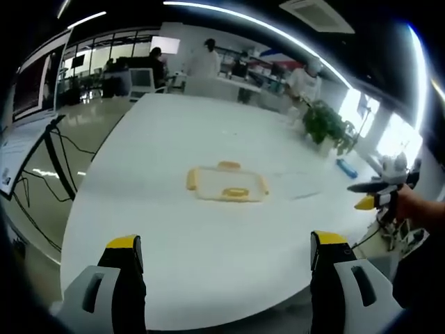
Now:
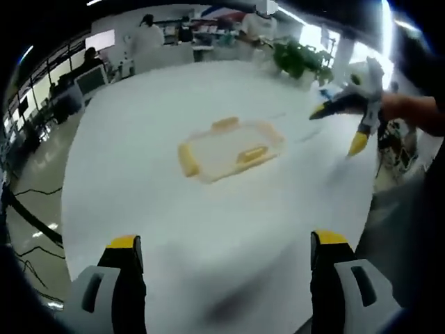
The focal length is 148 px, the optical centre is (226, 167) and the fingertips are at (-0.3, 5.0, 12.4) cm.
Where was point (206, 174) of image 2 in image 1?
[200, 193]
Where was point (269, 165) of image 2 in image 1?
[248, 205]
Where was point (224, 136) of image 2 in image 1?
[224, 173]
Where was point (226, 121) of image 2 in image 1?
[231, 163]
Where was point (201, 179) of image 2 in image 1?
[195, 195]
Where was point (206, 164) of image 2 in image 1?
[201, 187]
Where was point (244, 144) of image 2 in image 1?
[236, 184]
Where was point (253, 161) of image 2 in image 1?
[235, 197]
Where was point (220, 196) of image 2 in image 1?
[201, 209]
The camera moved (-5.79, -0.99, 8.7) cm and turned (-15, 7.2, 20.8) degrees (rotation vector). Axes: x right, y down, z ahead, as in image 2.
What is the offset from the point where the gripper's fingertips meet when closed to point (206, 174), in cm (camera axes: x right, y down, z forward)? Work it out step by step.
In image 1: (200, 193)
Lens distortion: small
With the camera's turn undone = (200, 193) rotated by (15, -7.2, -20.8) degrees = (185, 166)
Disparity in x = 185 - 206 = -21 px
Pixels from centre = 185 - 226 = -41 px
Depth = (focal length · move right - pixels from centre · move ahead) / disparity = (148 · (-5.79) - (-41) · 8.7) / (-21) = (-856.92 - (-356.7)) / (-21) = -500.22 / (-21) = 23.8 cm
Right of the camera = (x - centre x) · depth / focal length = (206 - 226) · 23.8 / 148 = -3.2 cm
Down from the camera = (y - centre y) · depth / focal length = (174 - 167) · 23.8 / 148 = 1.1 cm
Offset = (right, down, depth) - fingertips = (-3.2, 1.1, 23.8) - (-0.3, 5.0, 12.4) = (-2.9, -3.9, 11.4) cm
Is that point where the fingertips would close? no
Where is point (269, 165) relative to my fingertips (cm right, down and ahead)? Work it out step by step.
In image 1: (248, 205)
Lens distortion: small
With the camera's turn undone = (248, 205) rotated by (15, -7.2, -20.8) degrees = (234, 159)
Disparity in x = 234 - 269 = -35 px
Pixels from centre = 234 - 226 = 8 px
Depth = (focal length · move right - pixels from centre · move ahead) / disparity = (148 · (-5.79) - 8 · 8.7) / (-35) = (-856.92 - 69.6) / (-35) = -926.52 / (-35) = 26.5 cm
Right of the camera ≈ 7.9 cm
Down from the camera ≈ -0.4 cm
Offset = (right, down, depth) - fingertips = (7.9, -0.4, 26.5) - (-0.3, 5.0, 12.4) = (8.2, -5.4, 14.1) cm
Is that point where the fingertips would close? no
